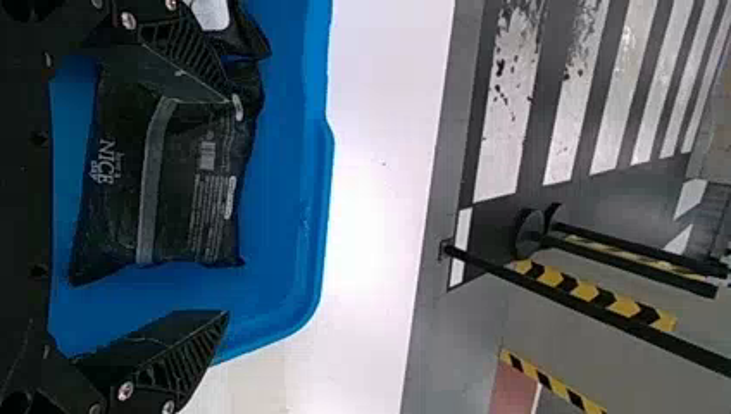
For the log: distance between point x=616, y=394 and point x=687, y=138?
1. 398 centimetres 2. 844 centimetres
1. 398 centimetres
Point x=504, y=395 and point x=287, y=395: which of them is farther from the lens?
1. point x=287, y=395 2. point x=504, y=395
2. point x=504, y=395
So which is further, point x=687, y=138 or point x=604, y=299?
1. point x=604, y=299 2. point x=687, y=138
2. point x=687, y=138
